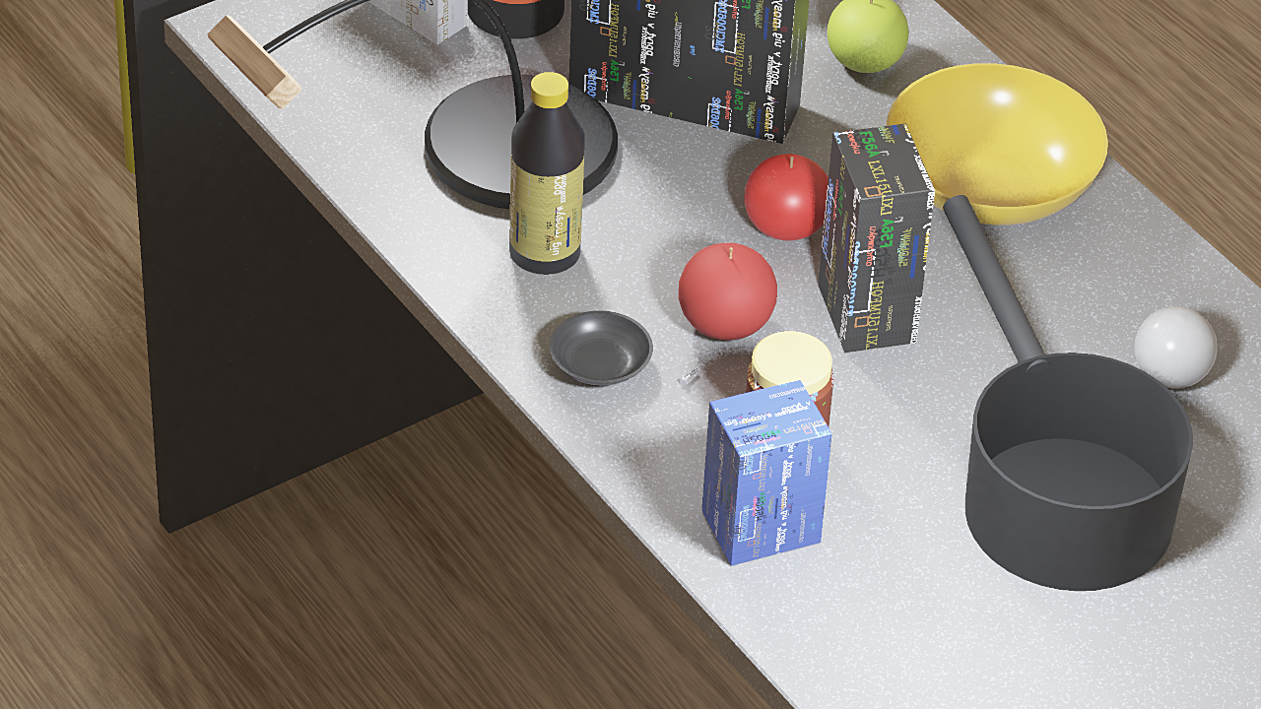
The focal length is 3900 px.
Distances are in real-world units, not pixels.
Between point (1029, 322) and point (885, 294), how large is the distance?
0.477 feet

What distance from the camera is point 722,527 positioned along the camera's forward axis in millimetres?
3018

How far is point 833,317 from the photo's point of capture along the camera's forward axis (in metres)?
3.212

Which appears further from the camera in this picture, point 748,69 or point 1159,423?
point 748,69

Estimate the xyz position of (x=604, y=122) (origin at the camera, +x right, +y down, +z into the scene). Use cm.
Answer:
(-2.3, -20.0, 336.3)

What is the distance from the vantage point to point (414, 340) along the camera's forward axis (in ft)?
13.174

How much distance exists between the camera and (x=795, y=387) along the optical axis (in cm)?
299.0

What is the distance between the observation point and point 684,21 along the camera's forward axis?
10.889 feet

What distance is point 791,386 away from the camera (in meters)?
2.990

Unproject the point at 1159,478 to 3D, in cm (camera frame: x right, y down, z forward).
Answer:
(41.9, 9.8, 309.0)

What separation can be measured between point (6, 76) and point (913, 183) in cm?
168.7

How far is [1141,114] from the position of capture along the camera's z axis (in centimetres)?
450.3

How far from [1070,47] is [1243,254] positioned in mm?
389

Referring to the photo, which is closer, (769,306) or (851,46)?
(769,306)

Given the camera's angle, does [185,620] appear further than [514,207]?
Yes

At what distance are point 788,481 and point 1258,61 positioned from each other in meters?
1.775

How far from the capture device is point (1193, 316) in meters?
3.147
